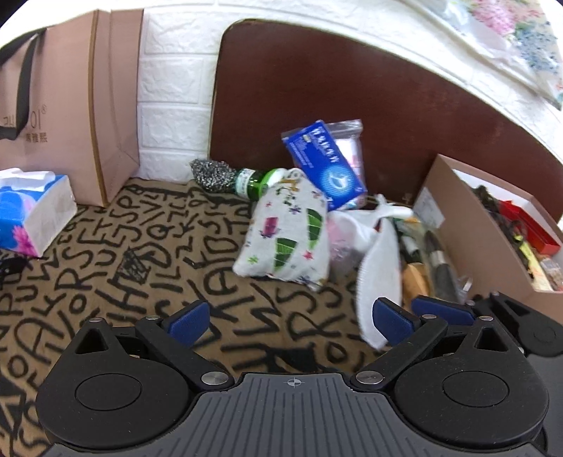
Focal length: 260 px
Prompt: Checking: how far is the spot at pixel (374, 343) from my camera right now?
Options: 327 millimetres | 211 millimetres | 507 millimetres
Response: 211 millimetres

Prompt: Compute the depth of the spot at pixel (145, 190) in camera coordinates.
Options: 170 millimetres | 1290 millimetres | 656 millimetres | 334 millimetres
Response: 334 millimetres

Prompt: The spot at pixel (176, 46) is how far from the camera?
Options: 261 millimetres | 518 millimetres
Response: 261 millimetres

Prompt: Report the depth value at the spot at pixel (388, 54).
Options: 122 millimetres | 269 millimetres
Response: 269 millimetres

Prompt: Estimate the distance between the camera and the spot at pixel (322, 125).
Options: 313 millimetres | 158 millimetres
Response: 313 millimetres

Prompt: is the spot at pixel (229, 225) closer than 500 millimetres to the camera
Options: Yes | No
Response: Yes

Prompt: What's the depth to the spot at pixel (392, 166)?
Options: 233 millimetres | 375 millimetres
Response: 375 millimetres

